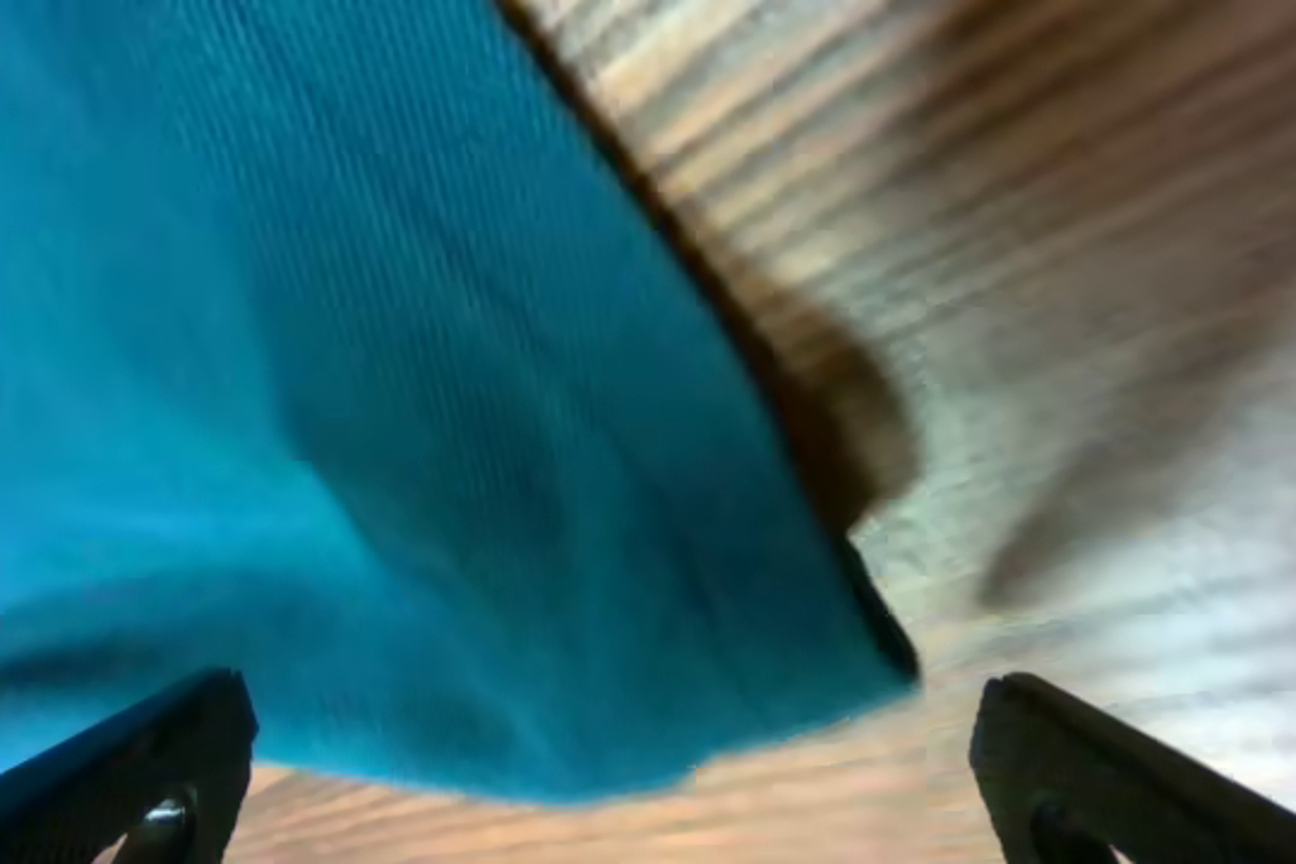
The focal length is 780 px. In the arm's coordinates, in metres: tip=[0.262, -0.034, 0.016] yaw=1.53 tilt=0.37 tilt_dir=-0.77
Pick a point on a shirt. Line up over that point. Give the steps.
Shirt: pixel (212, 361)
Going straight down, the gripper lands at: (644, 597)
Gap right in the picture: about -0.060 m
Gap up in the picture: about 0.029 m
Picture right, in the arm's axes = (cos(yaw), sin(yaw)) = (cos(1.53), sin(1.53)) = (0.041, 0.999)
Picture up, in the arm's axes = (-sin(yaw), cos(yaw)) = (-0.999, 0.041)
Move = gap right * picture right + gap up * picture up = -0.060 * (0.041, 0.999) + 0.029 * (-0.999, 0.041) = (-0.031, -0.059) m
Target = tip + move = (0.262, -0.034) + (-0.031, -0.059) = (0.231, -0.093) m
Distance to move = sqrt((-0.031)^2 + (-0.059)^2) = 0.067 m
Lined up to begin with (within 0.02 m)? 0.067 >= 0.02, so no
